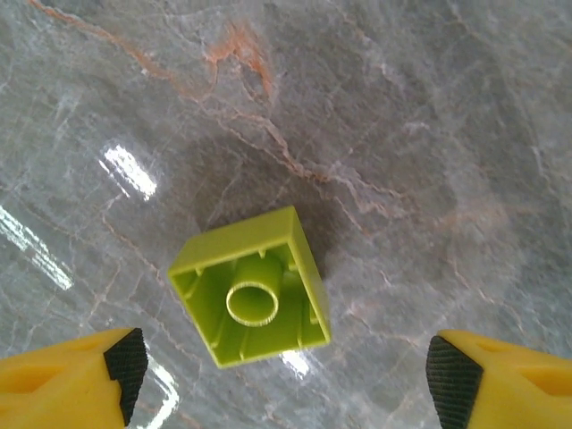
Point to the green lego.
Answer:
[250, 286]

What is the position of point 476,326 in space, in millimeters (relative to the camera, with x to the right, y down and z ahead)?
(62, 36, 111)

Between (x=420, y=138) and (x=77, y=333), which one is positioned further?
(x=77, y=333)

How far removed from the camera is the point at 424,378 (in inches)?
4.77

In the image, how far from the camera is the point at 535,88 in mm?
84

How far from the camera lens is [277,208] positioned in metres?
0.100

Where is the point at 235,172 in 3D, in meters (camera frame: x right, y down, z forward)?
(-0.013, -0.012, 0.097)

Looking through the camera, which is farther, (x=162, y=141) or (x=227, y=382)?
(x=227, y=382)

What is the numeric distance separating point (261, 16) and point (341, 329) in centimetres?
9.4

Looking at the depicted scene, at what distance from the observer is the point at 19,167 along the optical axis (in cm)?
10.0

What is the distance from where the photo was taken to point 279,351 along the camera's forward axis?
0.092 meters

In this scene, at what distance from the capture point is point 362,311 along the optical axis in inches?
4.41

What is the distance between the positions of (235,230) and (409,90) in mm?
57

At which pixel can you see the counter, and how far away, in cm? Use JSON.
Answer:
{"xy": [402, 107], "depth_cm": 8.7}

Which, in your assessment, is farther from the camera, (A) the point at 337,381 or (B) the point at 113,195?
(A) the point at 337,381

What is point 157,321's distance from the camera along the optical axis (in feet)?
0.390

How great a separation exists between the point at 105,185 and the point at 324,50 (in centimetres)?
7.1

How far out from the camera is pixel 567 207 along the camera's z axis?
3.72 inches

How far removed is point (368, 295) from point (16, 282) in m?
0.116
